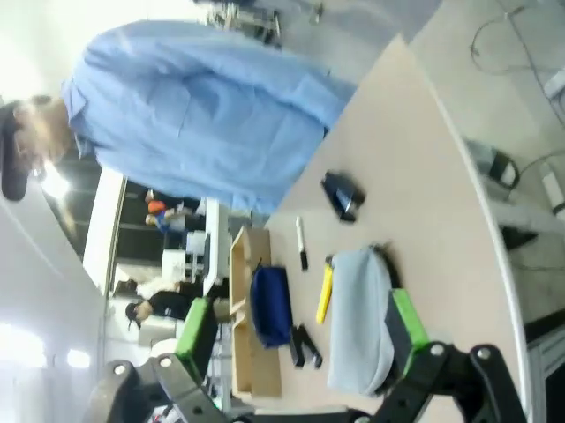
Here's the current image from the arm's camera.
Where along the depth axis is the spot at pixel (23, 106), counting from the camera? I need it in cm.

The depth is 59.0 centimeters.

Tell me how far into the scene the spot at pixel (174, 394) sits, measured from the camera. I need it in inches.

Close to 3.3 inches.

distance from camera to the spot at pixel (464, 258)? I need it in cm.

Approximately 32.2 centimeters.

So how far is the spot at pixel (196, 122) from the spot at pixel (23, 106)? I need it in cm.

Best guess: 49.0 centimeters.

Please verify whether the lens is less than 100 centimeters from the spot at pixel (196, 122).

yes

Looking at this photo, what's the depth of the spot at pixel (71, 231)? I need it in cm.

The spot at pixel (71, 231) sits about 452.7 centimeters away.

